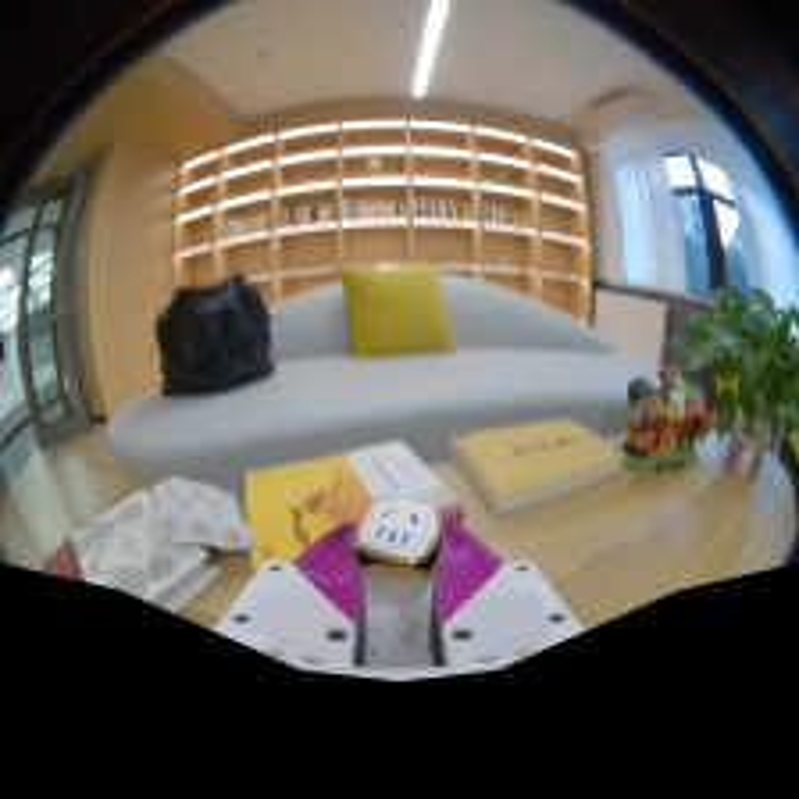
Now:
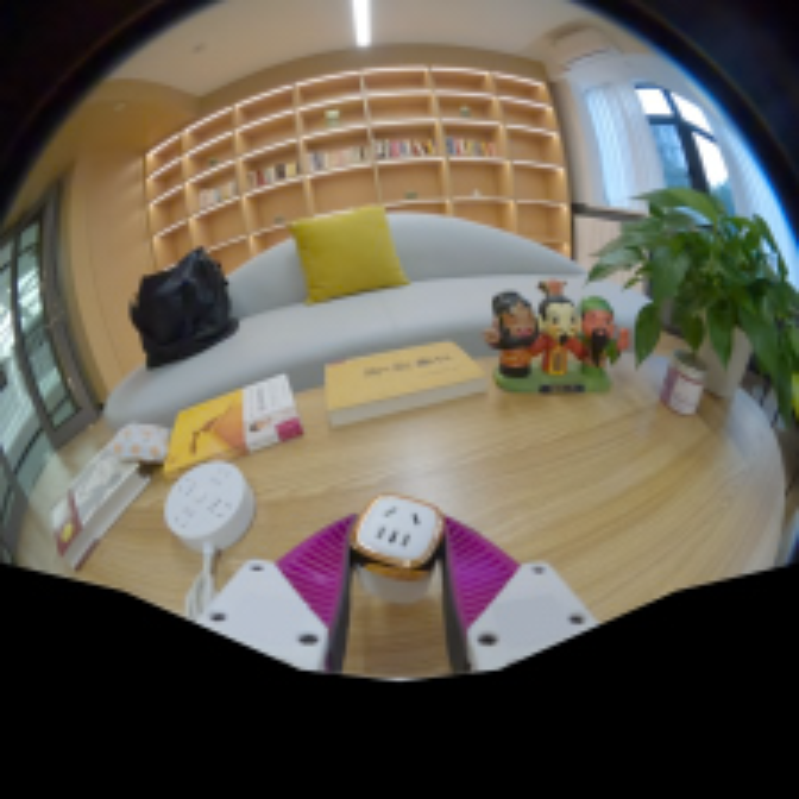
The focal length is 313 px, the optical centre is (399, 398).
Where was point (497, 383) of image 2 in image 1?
[625, 463]
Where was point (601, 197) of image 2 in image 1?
[620, 274]
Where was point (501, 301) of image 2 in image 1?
[637, 388]
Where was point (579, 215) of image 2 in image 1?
[600, 291]
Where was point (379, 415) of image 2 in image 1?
[541, 499]
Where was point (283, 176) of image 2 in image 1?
[316, 220]
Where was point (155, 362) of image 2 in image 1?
[174, 389]
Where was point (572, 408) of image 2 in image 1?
[681, 483]
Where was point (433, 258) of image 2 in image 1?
[481, 327]
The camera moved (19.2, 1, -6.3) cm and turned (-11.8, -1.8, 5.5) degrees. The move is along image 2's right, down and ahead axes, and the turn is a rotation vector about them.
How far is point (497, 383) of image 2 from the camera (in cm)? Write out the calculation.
Same point in image 1: (625, 463)
Lens distortion: too large to triangulate
Estimated depth ≈ 39.7 cm
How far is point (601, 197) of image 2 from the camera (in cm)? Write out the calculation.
Same point in image 1: (620, 274)
Lens distortion: too large to triangulate
Estimated depth ≈ 187.8 cm
